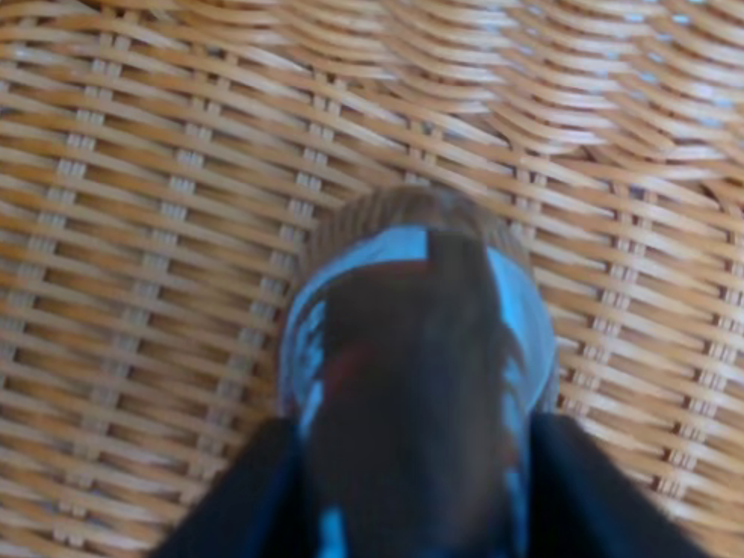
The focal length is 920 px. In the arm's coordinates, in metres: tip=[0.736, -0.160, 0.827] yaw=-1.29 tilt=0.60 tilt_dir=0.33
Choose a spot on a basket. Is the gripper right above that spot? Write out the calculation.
Basket: pixel (156, 80)
Going straight down, the gripper lands at: (406, 471)
Error right in the image ≈ -0.051 m
Error up in the image ≈ 0.079 m
Image right, in the arm's axes = (cos(yaw), sin(yaw)) = (cos(-1.29), sin(-1.29)) = (0.277, -0.961)
Image up, in the arm's axes = (-sin(yaw), cos(yaw)) = (0.961, 0.277)
Move = error right × image right + error up × image up = -0.051 × (0.277, -0.961) + 0.079 × (0.961, 0.277) = (0.062, 0.071) m
Target = tip + move = (0.736, -0.160) + (0.062, 0.071) = (0.798, -0.089) m
Distance to move = √(0.062² + 0.071²) = 0.094 m
Lined up (within 0.02 m)? 0.094 ≥ 0.02, so no
